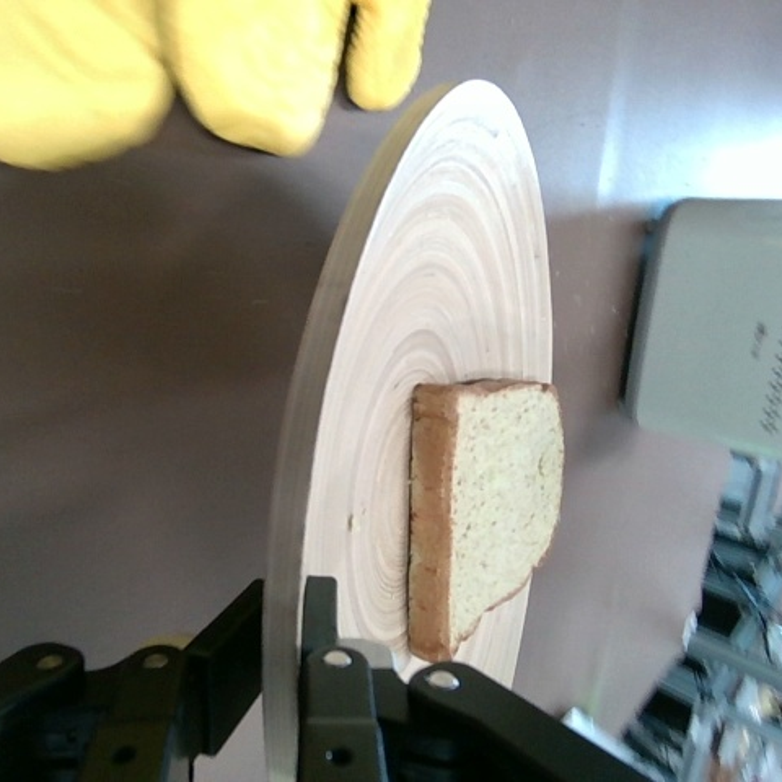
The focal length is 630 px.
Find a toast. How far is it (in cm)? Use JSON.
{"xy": [499, 489], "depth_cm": 27.9}
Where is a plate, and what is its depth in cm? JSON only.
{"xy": [450, 311], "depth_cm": 25.4}
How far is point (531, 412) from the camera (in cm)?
29.4
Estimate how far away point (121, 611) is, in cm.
28.6
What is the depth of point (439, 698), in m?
0.105
